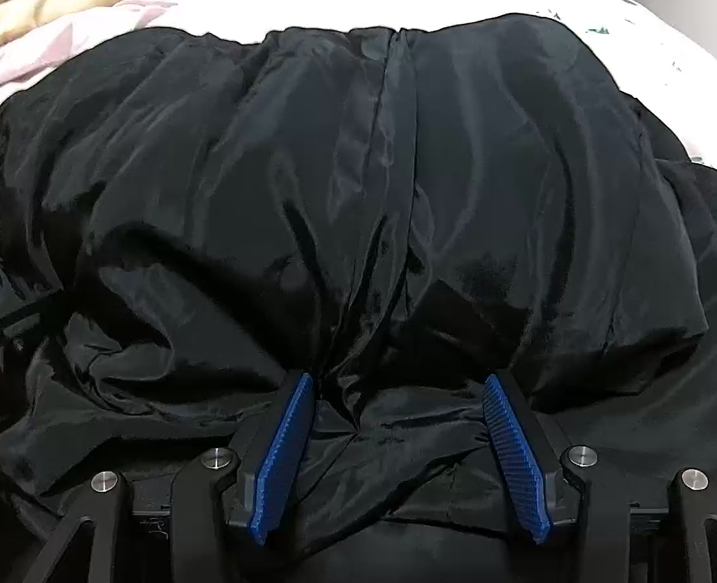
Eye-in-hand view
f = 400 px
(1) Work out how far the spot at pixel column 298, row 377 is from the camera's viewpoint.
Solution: Around 3.9in.
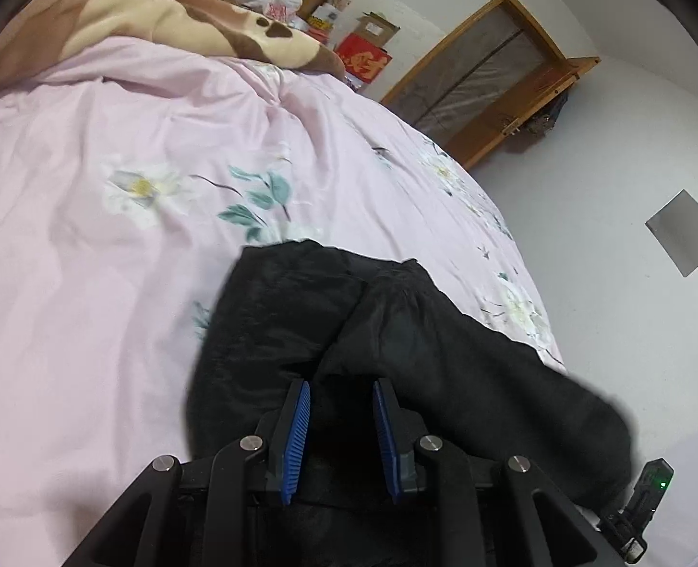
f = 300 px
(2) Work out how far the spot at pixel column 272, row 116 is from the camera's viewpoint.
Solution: Around 16.4in.
